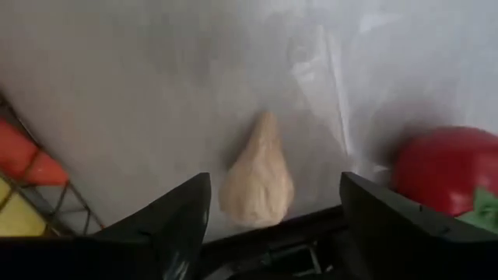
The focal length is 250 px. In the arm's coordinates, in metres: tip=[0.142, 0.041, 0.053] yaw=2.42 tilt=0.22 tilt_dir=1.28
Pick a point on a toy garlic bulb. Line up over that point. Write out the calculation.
Toy garlic bulb: pixel (257, 180)
Going straight down, the gripper lands at: (263, 128)
Gap right in the picture ≈ -0.006 m
Gap up in the picture ≈ -0.022 m
Picture right, in the arm's axes = (cos(yaw), sin(yaw)) = (cos(2.42), sin(2.42)) = (-0.751, 0.661)
Picture up, in the arm's axes = (-sin(yaw), cos(yaw)) = (-0.661, -0.751)
Move = gap right × picture right + gap up × picture up = -0.006 × (-0.751, 0.661) + (-0.022) × (-0.661, -0.751) = (0.019, 0.013) m
Goal = tip + move = (0.142, 0.041) + (0.019, 0.013) = (0.161, 0.054) m
Length of the move = √(0.019² + 0.013²) = 0.023 m
Lined up already (within 0.02 m)? 0.023 ≥ 0.02, so no
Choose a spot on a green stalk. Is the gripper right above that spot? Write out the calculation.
Green stalk: pixel (485, 211)
Going straight down, the gripper lands at: (263, 128)
Gap right in the picture ≈ 0.119 m
Gap up in the picture ≈ -0.032 m
Picture right, in the arm's axes = (cos(yaw), sin(yaw)) = (cos(2.42), sin(2.42)) = (-0.751, 0.661)
Picture up, in the arm's axes = (-sin(yaw), cos(yaw)) = (-0.661, -0.751)
Move = gap right × picture right + gap up × picture up = 0.119 × (-0.751, 0.661) + (-0.032) × (-0.661, -0.751) = (-0.068, 0.103) m
Goal = tip + move = (0.142, 0.041) + (-0.068, 0.103) = (0.074, 0.144) m
Length of the move = √((-0.068)² + 0.103²) = 0.123 m
Lined up (within 0.02 m)? 0.123 ≥ 0.02, so no
